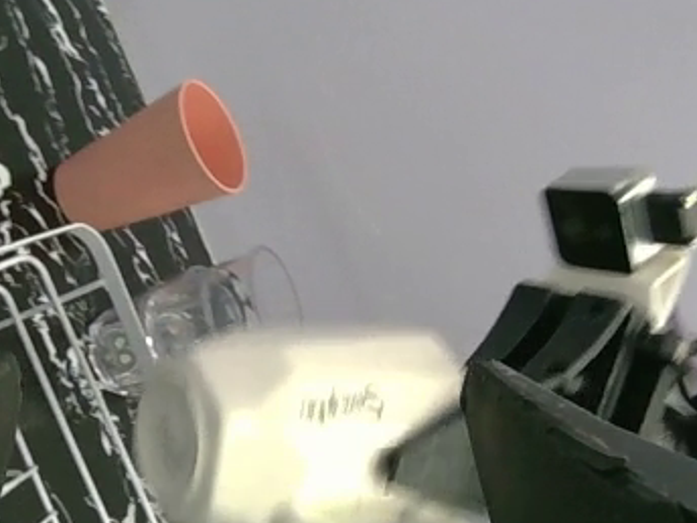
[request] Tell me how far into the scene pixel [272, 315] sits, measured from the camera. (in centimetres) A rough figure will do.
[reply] Roughly 53 cm from the viewpoint.
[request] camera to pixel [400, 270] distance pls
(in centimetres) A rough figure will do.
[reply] Its depth is about 82 cm.
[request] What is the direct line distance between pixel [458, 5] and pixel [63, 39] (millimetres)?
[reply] roughly 361 mm
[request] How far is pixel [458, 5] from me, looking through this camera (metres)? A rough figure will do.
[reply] 0.75 m or so.
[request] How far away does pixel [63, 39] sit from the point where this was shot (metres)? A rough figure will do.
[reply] Estimated at 0.65 m.
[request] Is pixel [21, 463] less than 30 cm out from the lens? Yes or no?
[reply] No.
